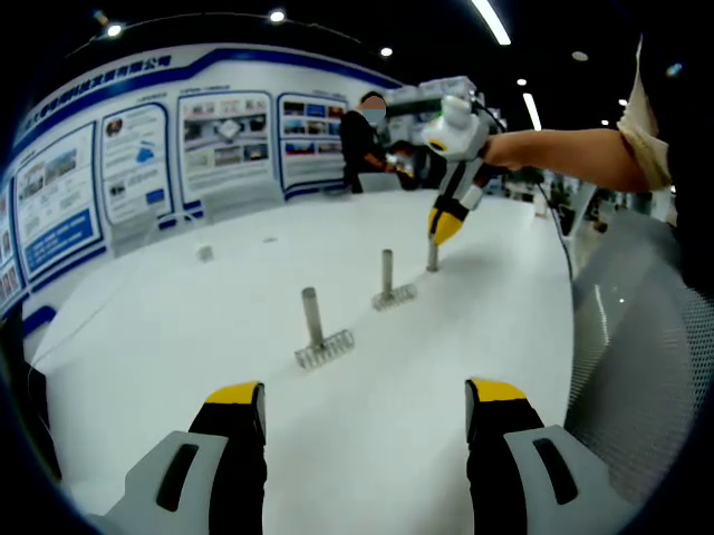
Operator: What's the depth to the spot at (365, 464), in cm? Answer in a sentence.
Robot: The image puts the spot at (365, 464) at a depth of 10.5 cm.
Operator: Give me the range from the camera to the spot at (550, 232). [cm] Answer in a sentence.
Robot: The distance from the camera to the spot at (550, 232) comes out to 57.7 cm.
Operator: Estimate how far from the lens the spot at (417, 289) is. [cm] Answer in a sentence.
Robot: In this image, the depth of the spot at (417, 289) is roughly 29.6 cm.
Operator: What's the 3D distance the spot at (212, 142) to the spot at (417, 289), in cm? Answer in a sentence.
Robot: The estimated distance from the spot at (417, 289) to the spot at (212, 142) is 222.1 cm.
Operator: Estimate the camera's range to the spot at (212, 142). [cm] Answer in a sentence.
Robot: From the viewpoint of this photo, the spot at (212, 142) is 155.7 cm away.
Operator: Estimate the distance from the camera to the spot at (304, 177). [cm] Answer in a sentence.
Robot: The depth of the spot at (304, 177) is 234.4 cm.
